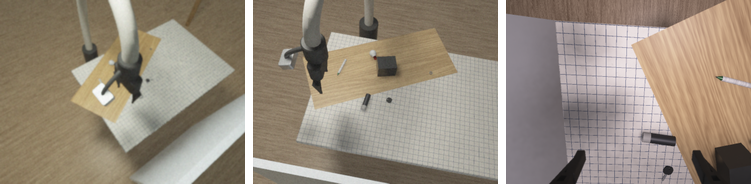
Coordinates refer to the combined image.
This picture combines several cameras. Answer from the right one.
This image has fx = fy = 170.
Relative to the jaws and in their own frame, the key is 6.4 cm to the right, 22.8 cm down and 21.9 cm forward.
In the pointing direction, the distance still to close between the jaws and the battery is 20.1 cm.
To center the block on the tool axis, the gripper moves 19.0 cm to the right and 16.6 cm down.
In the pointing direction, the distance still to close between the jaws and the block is 16.0 cm.
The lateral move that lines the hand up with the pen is 19.0 cm to the right.
